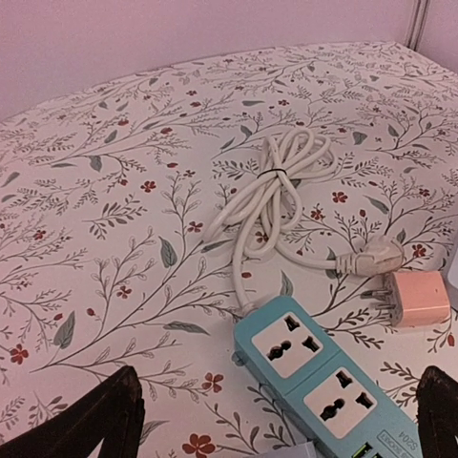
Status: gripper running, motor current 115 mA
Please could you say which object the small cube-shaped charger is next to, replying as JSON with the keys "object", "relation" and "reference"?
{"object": "cube-shaped charger", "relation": "next to", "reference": "plug of the power strip's cable"}
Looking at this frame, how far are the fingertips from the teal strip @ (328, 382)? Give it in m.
The gap is 0.100 meters.
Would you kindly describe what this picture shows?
A power strip with a bundled white cable lies on a floral-patterned surface, with a small plug-in charger near the cable's plug.
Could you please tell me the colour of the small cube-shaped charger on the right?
Pink
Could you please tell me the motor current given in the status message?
115 mA
